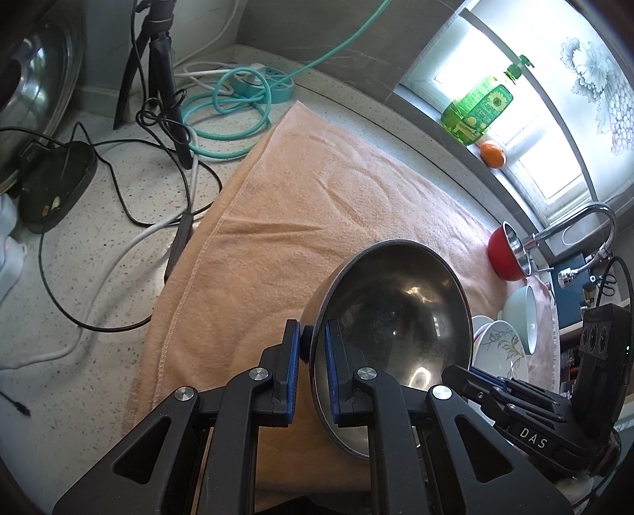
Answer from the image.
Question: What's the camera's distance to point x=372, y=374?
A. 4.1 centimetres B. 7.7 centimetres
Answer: B

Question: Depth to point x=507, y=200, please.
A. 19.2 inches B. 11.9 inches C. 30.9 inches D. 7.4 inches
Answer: A

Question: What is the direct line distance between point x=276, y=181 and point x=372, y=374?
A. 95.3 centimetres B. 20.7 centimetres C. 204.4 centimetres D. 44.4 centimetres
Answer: B

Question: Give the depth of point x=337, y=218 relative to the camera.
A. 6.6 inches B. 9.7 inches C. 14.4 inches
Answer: B

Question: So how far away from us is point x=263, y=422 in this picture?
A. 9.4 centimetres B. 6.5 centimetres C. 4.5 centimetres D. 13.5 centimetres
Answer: B

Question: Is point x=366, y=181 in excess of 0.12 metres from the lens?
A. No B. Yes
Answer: B

